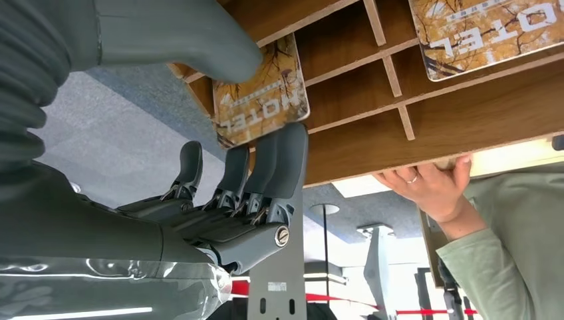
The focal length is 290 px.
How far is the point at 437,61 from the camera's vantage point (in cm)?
8.9

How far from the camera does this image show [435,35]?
8.9 cm

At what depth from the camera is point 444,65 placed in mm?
88

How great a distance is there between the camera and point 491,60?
0.082 m

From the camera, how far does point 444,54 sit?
0.088 meters

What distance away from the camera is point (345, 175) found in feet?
0.445

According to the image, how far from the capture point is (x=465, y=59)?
8.5 centimetres

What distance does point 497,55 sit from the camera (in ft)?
0.269
